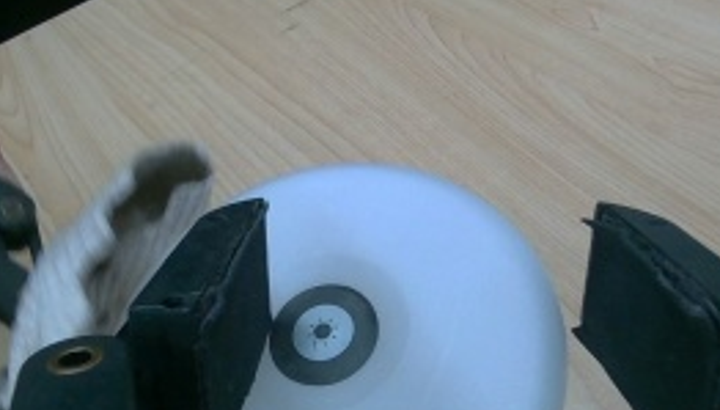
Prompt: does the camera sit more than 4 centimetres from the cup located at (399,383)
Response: yep

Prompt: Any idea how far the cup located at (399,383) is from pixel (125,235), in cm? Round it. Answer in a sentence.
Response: Measured point to point, the cup located at (399,383) and pixel (125,235) are 6 centimetres apart.

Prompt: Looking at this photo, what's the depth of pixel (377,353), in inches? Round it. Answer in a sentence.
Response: Pixel (377,353) sits 4 inches from the camera.

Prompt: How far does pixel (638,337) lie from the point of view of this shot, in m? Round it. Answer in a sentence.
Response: Pixel (638,337) is at a depth of 0.08 metres.

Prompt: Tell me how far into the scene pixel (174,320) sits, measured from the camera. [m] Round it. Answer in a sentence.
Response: Pixel (174,320) sits 0.07 metres from the camera.

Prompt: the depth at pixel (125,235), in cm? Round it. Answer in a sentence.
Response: In camera coordinates, pixel (125,235) has a depth of 11 centimetres.

